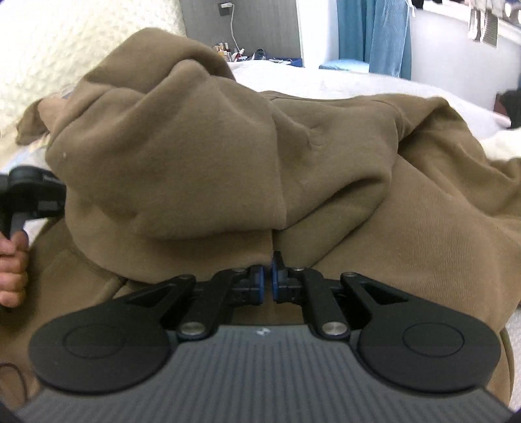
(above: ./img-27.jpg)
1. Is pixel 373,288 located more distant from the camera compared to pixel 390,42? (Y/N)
N.
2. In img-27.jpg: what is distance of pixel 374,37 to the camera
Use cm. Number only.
102.7
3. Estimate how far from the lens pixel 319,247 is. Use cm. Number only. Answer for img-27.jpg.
13.1
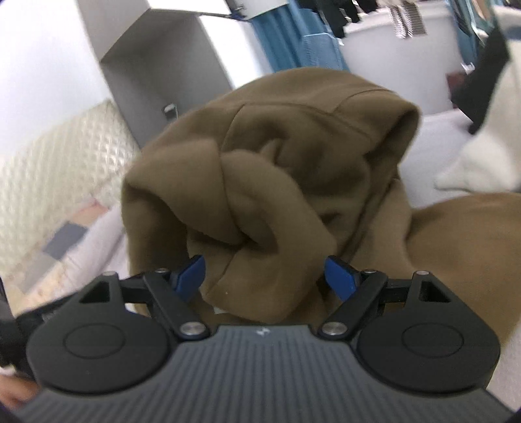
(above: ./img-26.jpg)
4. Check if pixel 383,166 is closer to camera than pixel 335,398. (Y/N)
N.
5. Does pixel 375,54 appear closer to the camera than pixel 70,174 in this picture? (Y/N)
N.
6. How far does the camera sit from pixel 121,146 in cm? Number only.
109.3
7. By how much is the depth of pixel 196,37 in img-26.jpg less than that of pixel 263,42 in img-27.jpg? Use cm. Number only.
18.2
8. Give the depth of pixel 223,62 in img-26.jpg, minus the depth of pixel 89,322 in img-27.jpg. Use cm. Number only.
123.7
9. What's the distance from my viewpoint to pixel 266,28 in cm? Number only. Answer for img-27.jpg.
118.6
